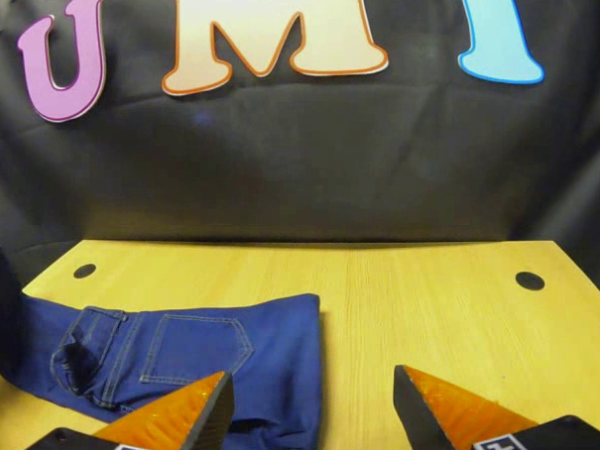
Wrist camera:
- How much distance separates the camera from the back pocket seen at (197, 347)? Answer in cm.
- 34.5 cm
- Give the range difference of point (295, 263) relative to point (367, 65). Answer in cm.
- 14.8 cm
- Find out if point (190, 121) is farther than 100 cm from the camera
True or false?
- false
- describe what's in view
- A two-fingered gripper is over a table with a folded blue denim garment on the left, and large cut-out letters hang on a cloth backdrop behind it.
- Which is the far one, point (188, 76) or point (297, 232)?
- point (297, 232)
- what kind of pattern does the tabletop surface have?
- light wood grain
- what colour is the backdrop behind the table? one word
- Black
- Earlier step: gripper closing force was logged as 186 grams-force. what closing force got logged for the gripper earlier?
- The logged closing force was 186 grams-force.
